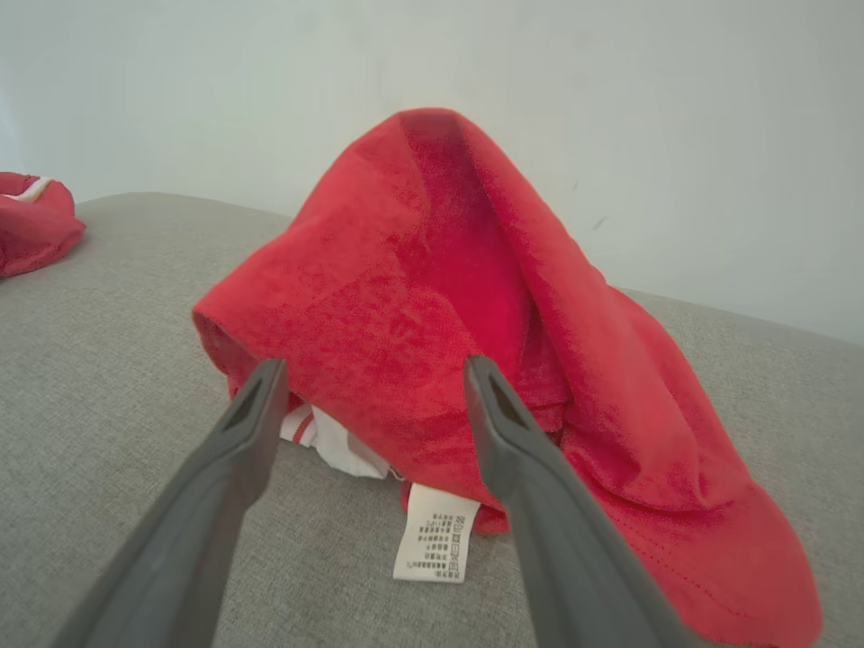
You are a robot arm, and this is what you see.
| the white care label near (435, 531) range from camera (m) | 0.16 |
